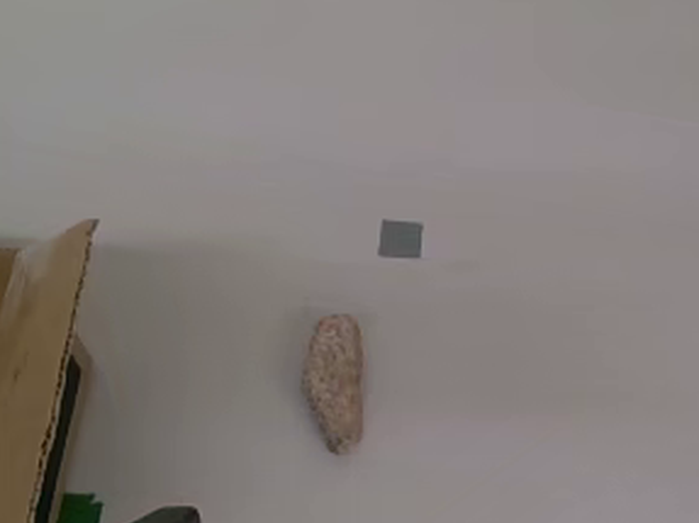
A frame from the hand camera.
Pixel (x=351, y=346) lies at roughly 494 mm from the camera.
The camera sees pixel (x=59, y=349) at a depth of 338 mm.
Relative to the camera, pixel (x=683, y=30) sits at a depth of 656 mm.
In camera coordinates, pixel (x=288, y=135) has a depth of 605 mm.
